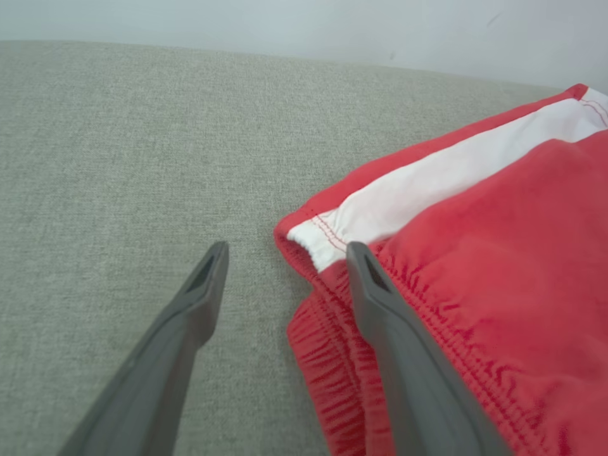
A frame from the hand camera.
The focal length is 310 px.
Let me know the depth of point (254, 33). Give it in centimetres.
35.9 centimetres
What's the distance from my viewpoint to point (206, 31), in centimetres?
34.6 centimetres
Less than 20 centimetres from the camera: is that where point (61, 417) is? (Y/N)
Y
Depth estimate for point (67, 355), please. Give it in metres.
0.099 metres
